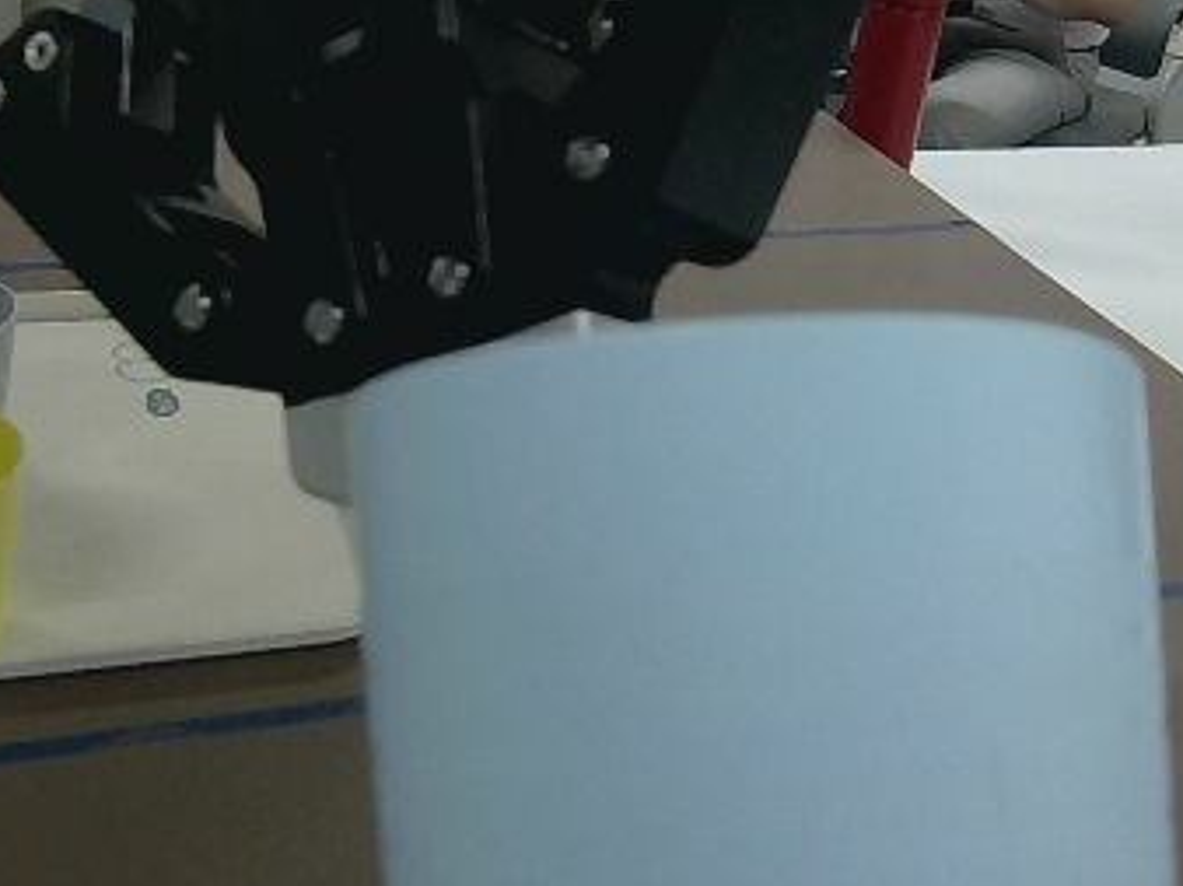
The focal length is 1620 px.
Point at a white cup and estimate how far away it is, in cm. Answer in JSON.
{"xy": [768, 698], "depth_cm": 13.2}
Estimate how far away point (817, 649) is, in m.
0.132
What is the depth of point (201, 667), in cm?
63.2
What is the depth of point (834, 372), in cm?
13.4
